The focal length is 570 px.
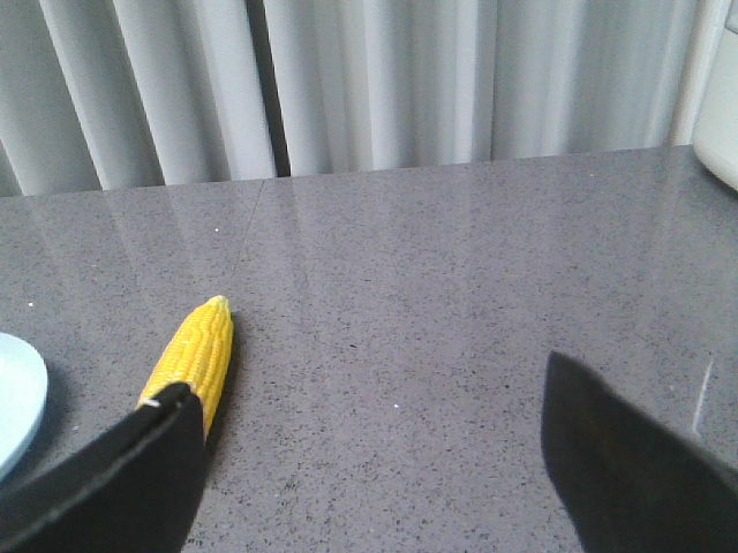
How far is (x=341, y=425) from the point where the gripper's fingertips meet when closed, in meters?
0.293

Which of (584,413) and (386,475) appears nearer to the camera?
(584,413)

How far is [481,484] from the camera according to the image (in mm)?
350

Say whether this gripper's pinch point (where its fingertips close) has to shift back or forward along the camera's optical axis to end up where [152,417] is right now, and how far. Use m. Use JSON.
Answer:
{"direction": "back", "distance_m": 0.021}

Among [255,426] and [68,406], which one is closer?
[255,426]

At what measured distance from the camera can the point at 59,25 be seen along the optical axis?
0.663m

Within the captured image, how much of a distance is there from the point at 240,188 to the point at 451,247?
312 mm

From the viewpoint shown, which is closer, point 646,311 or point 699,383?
point 699,383

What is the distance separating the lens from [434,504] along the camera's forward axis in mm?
342

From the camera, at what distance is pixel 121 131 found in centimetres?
75.5

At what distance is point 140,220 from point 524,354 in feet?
1.585

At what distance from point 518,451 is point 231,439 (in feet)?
0.634

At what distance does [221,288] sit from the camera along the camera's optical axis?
0.554m

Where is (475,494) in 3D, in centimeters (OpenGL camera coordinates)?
(6.6, -14.0, -34.5)

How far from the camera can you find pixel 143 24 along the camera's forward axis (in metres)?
0.673

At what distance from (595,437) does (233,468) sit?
0.325 metres

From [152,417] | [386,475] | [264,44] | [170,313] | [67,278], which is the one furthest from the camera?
[264,44]

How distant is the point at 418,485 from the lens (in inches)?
13.87

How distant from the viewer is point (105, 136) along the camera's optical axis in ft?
2.446

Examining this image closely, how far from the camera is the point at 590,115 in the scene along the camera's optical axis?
0.762m

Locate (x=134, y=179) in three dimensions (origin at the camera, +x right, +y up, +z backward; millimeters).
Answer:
(-320, 116, -790)

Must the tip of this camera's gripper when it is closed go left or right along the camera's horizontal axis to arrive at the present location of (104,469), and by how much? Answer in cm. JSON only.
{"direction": "left", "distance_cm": 4.0}

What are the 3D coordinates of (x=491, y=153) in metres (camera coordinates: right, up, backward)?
(0.175, 0.152, -0.789)

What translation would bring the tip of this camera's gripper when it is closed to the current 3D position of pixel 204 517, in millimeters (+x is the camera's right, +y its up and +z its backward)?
(-100, -122, -228)

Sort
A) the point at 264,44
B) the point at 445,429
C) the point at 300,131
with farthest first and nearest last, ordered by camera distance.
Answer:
the point at 300,131 > the point at 264,44 > the point at 445,429

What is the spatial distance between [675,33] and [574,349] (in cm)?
47.6

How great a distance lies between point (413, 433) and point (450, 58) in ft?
1.605
